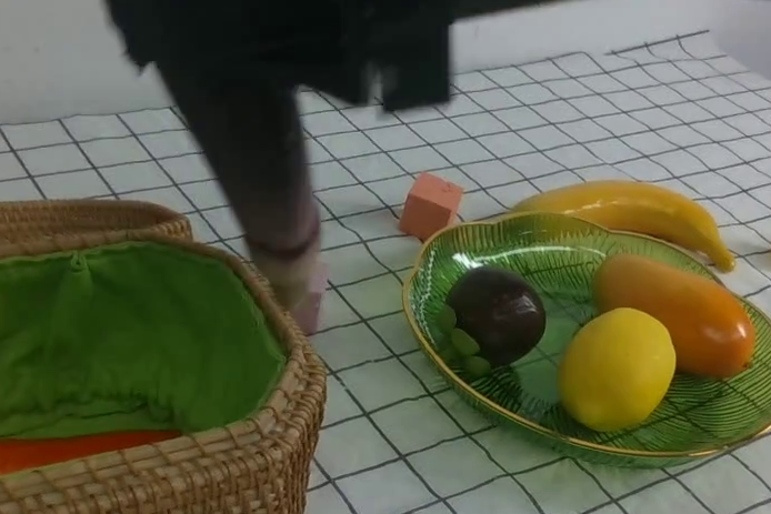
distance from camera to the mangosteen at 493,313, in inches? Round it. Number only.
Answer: 24
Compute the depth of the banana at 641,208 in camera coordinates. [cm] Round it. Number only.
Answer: 77
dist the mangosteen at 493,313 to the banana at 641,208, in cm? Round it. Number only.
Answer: 23
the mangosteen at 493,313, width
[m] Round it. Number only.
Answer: 0.06
